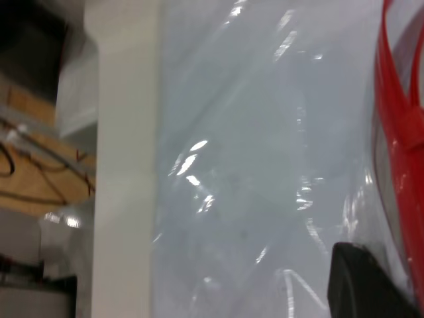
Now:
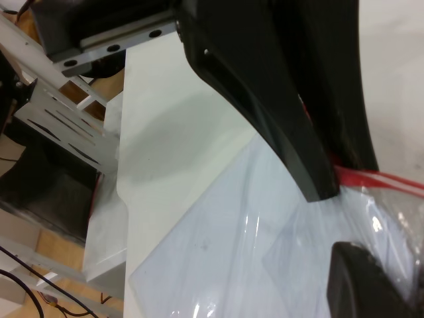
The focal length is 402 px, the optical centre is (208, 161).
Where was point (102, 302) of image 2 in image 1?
[78, 159]
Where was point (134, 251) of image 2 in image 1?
[107, 95]
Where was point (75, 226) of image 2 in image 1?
[45, 81]
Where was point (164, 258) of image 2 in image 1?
[141, 102]
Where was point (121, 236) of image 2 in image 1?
[95, 94]
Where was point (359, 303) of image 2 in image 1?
on the gripper
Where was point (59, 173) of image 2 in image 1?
[23, 19]
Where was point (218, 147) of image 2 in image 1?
out of view
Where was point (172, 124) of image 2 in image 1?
out of view
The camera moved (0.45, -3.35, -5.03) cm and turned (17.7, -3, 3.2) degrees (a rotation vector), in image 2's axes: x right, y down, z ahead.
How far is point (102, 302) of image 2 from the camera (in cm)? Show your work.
Match in image 1: (78, 159)
Lens distortion: small
With the camera's turn undone = (78, 159) rotated by (-17.7, 3, -3.2) degrees = (99, 293)
Shift in y = 293 − 302 = -9 px, too small to triangulate
Depth ≈ 105.8 cm
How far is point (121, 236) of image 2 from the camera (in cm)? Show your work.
Match in image 1: (95, 94)
Lens distortion: small
With the camera's turn undone = (95, 94) rotated by (-17.7, 3, -3.2) degrees = (118, 225)
Shift in y = 225 − 236 = -11 px
Pixels from centre = 225 − 161 = 64 px
Depth = (focal length × move down − pixels from centre × move ahead) ÷ shift = (402 × (-3.35) − 64 × (-5.03)) ÷ (-11) = (-1346.7 − (-321.92)) ÷ (-11) = -1024.78 ÷ (-11) = 93.2 cm
